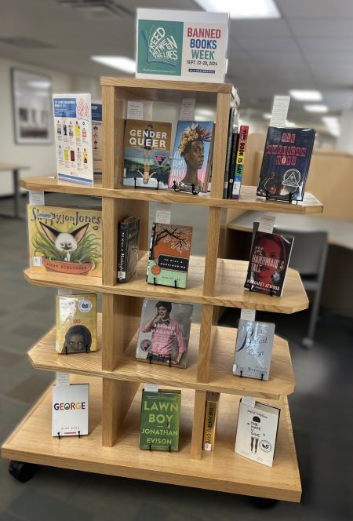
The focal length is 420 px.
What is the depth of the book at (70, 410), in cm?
175.8
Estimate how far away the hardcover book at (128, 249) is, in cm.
158.0
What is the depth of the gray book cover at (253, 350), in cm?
164.2
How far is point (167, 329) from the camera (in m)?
1.688
